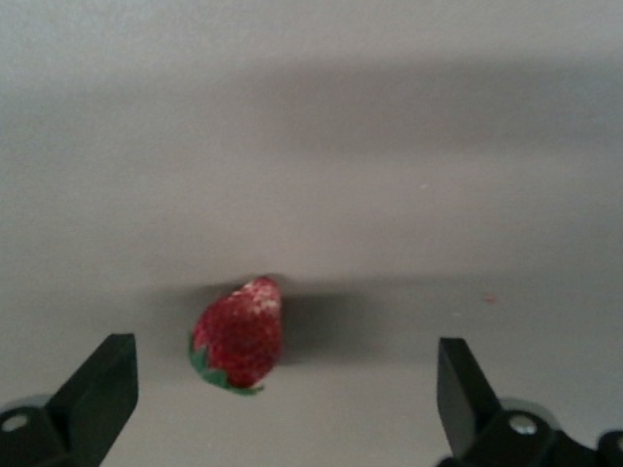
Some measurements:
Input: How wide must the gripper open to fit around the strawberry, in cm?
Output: 3.0 cm.
